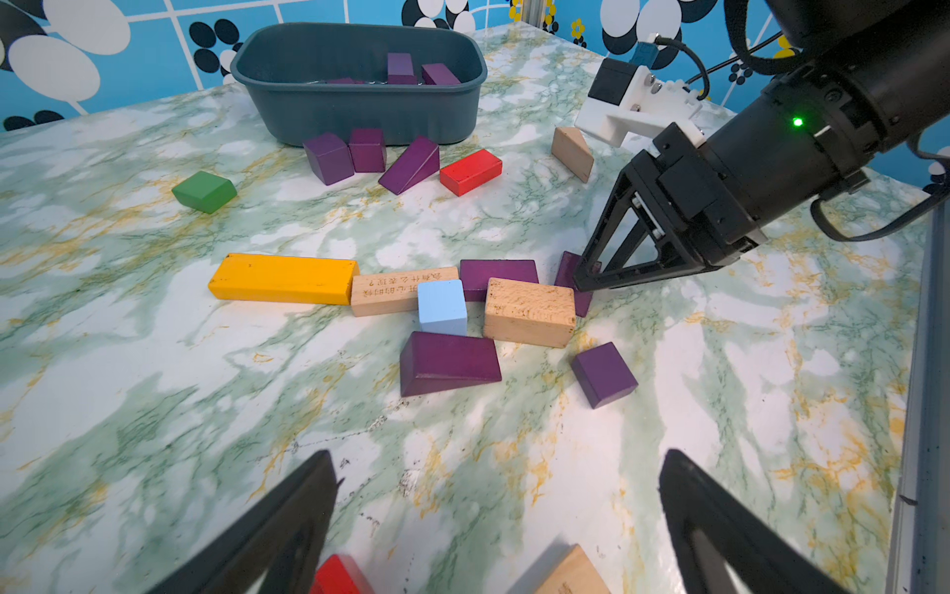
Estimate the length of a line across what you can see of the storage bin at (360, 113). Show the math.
Physical size ≈ 21.8 cm
Edge pixels: (243, 84), (483, 82)
Size in pixels = √((483 − 243)² + (84 − 82)²) = 240 px
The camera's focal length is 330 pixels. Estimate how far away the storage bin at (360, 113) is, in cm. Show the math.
Distance = focal length × physical size / size in pixels = 330 × 21.8 / 240 = 30.0 cm
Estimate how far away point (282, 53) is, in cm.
38.7
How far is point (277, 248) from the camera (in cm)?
26.9
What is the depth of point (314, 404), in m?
0.198
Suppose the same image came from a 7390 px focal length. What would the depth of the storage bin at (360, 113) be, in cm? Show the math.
Distance = focal length × physical size / size in pixels = 7390 × 21.8 / 240 = 671.3 cm
